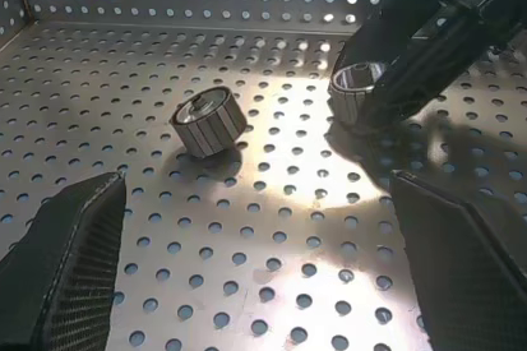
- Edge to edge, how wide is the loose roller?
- 1.4in.
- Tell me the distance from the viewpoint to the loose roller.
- 9.9in.
